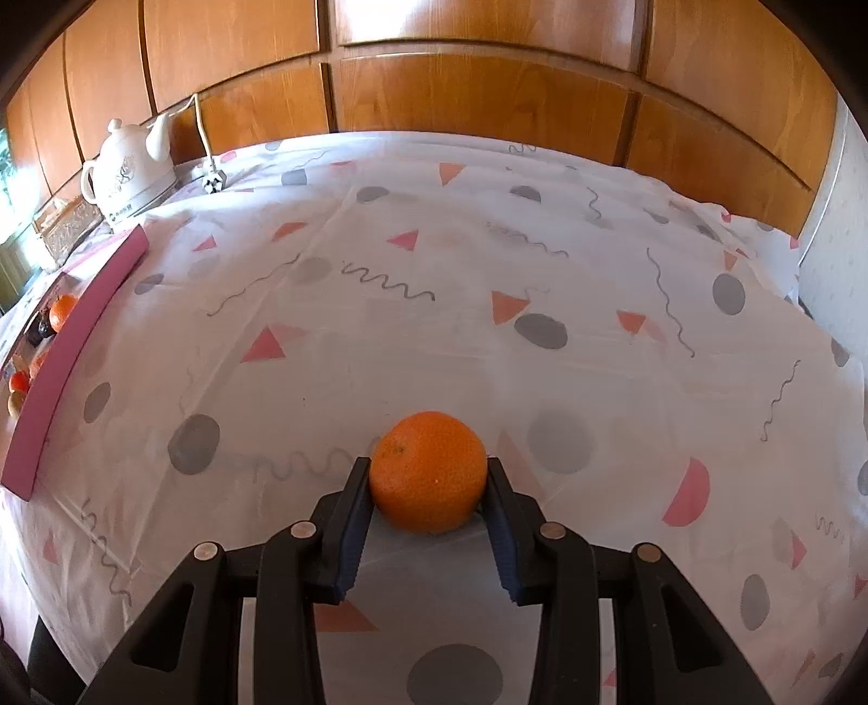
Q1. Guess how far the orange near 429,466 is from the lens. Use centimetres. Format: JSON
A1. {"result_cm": 9.6}

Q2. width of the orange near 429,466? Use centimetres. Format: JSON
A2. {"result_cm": 3.7}

